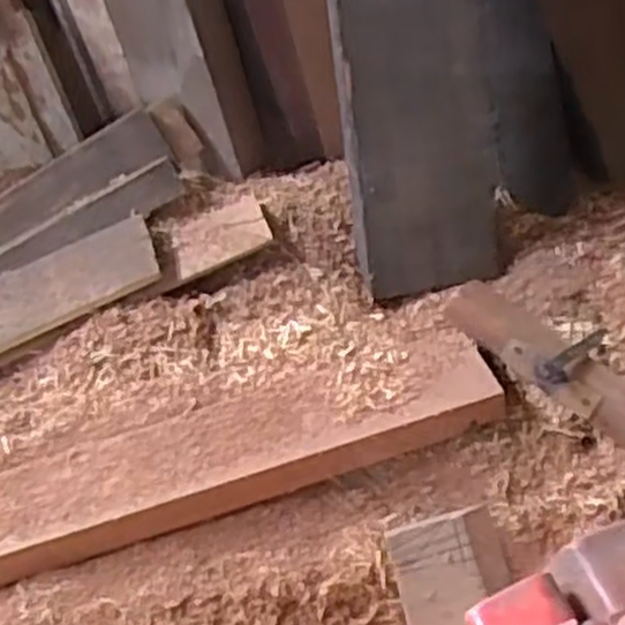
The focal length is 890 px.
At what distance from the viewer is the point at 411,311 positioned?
3.352 ft

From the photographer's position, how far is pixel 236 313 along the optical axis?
100.6 cm

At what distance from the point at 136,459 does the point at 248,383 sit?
136 millimetres

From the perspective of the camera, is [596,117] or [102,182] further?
[596,117]

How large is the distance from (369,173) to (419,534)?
380 millimetres

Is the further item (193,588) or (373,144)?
(373,144)

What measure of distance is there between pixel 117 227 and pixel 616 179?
0.672 metres

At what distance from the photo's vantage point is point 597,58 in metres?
1.131

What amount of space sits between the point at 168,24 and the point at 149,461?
0.492 m

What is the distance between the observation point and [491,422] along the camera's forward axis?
0.851 metres

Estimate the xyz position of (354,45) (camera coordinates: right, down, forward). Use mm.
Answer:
(42, -270, 894)

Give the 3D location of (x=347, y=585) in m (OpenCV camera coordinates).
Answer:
(0.031, 0.243, 0.806)

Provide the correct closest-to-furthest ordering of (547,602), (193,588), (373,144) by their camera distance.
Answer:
(547,602)
(193,588)
(373,144)

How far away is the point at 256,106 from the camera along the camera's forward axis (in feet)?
3.571

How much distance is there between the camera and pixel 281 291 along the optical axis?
102.5 cm

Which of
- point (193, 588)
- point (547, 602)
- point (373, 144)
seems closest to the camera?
point (547, 602)

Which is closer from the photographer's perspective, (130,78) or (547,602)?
(547,602)

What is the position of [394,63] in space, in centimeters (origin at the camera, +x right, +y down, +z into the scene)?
(8.5, -25.7, 91.6)

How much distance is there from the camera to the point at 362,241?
0.999 metres

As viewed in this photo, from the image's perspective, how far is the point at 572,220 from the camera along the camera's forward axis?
1101mm

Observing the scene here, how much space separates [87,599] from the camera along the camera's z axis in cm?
78.8

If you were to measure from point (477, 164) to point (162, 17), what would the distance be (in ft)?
1.286

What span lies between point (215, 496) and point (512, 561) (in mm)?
282
